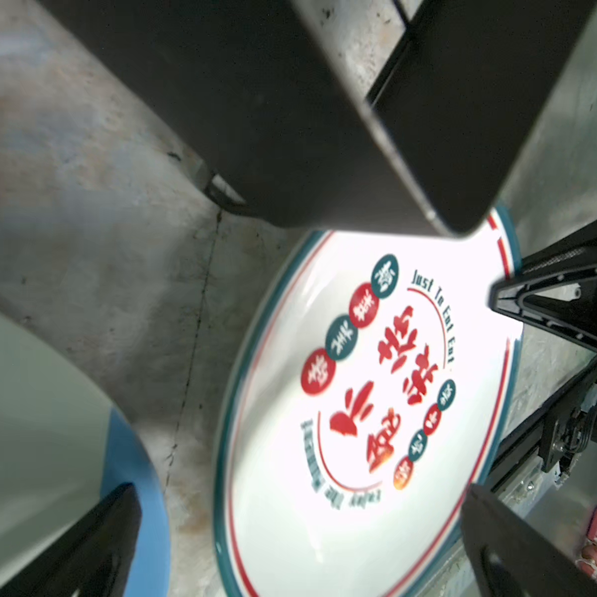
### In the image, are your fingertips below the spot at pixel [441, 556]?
no

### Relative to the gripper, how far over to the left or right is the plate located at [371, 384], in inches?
right 1.3 inches

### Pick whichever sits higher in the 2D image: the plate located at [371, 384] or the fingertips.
the plate located at [371, 384]

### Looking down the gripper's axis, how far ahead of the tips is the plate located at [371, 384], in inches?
about 2.4 inches

